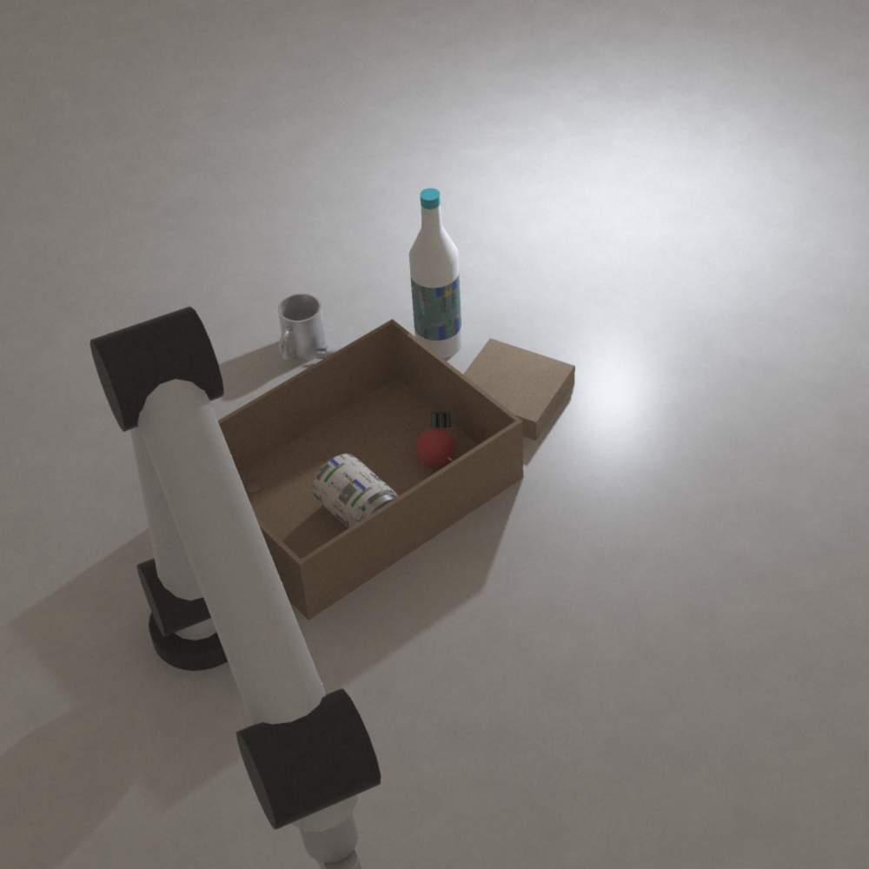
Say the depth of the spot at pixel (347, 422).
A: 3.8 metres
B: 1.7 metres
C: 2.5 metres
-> C
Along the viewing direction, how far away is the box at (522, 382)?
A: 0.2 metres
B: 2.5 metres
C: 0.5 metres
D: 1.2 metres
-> B
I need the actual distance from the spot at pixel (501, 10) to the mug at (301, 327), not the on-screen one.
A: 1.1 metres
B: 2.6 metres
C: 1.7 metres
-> A
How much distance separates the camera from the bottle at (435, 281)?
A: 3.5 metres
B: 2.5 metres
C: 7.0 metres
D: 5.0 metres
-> B
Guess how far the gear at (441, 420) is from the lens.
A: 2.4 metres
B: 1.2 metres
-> A
